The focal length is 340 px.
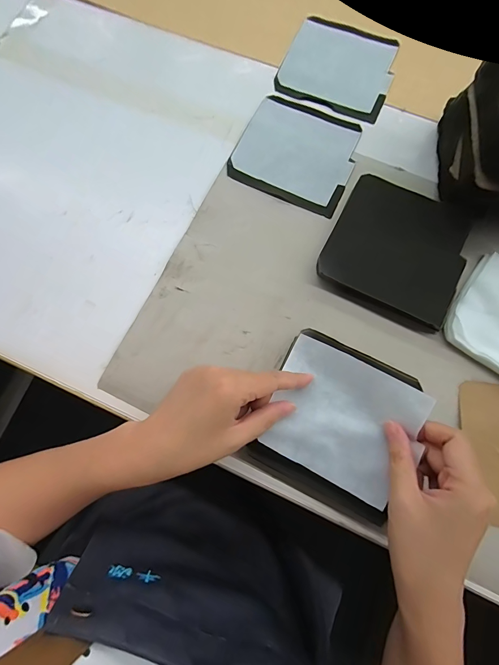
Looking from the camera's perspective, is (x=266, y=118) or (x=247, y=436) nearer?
(x=247, y=436)

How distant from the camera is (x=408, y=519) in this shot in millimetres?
245

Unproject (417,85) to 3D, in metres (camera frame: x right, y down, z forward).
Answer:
(0.203, -0.298, 0.413)

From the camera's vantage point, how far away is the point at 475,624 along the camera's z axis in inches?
22.21

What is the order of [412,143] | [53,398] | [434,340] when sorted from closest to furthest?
1. [434,340]
2. [412,143]
3. [53,398]

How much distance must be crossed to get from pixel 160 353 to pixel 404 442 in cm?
23.5

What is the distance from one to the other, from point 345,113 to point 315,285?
0.22 meters

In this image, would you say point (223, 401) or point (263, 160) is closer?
point (223, 401)

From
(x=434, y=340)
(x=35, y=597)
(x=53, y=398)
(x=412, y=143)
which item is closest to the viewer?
(x=35, y=597)

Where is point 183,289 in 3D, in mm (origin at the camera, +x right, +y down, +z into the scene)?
(-71, -46, 368)

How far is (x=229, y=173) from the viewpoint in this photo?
0.40m

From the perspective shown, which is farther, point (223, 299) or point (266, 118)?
point (266, 118)

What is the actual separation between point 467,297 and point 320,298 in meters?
0.15

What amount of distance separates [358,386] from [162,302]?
21.2cm

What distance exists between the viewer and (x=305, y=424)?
0.975 feet

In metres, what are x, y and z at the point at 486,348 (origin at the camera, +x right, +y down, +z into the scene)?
(0.229, 0.015, 0.331)

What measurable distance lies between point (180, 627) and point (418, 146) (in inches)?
19.84

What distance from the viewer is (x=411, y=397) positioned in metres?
0.28

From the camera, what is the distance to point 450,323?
339mm

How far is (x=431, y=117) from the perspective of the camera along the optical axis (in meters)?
0.41

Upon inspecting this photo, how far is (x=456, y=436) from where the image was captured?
250 mm

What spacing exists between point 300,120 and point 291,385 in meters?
0.32

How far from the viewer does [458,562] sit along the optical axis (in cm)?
22.6
